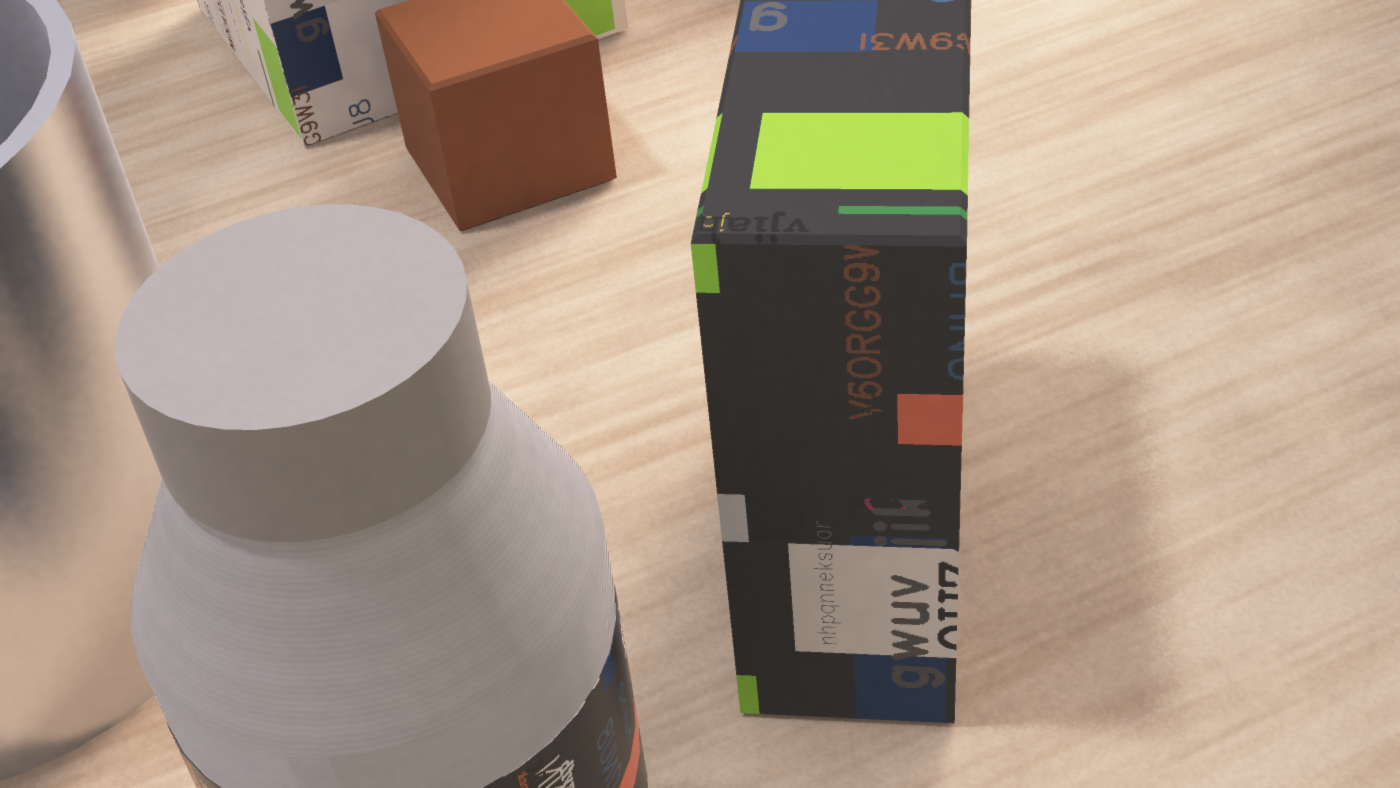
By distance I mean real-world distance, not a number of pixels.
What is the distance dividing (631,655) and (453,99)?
0.113 meters

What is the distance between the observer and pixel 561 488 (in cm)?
16.7

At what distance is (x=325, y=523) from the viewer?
0.481 ft

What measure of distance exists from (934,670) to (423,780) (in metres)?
0.091

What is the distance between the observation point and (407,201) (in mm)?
339

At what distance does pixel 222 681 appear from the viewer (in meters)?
0.155

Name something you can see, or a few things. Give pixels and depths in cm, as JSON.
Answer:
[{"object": "bottle", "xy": [361, 526], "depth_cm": 14.8}]

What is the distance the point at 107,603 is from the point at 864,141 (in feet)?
0.399

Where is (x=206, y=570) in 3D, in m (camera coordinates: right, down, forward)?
(-0.043, 0.015, 0.153)

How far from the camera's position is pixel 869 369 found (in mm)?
196

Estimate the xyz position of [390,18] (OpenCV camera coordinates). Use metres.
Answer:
(-0.058, -0.070, 0.327)

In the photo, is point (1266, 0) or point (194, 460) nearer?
point (194, 460)

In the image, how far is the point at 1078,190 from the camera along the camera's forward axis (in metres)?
0.325

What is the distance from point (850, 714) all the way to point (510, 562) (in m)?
0.094

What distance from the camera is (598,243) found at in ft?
1.065

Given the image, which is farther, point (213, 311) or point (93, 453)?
point (93, 453)

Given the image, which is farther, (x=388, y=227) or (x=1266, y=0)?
(x=1266, y=0)

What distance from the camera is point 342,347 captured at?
0.146m
